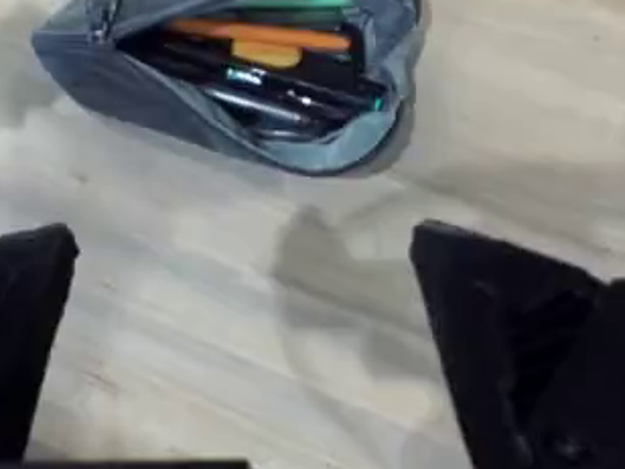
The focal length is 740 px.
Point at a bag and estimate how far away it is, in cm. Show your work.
Location: (88, 41)
Opposite edges: (37, 53), (417, 53)
Apparent span = 417 - 37 = 380 px
Actual span ~ 22.2 cm
Depth = focal length * actual span / apparent span = 740 * 22.2 / 380 = 43.2 cm
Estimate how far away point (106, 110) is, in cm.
47.1
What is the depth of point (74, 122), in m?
0.51
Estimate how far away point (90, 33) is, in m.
0.40
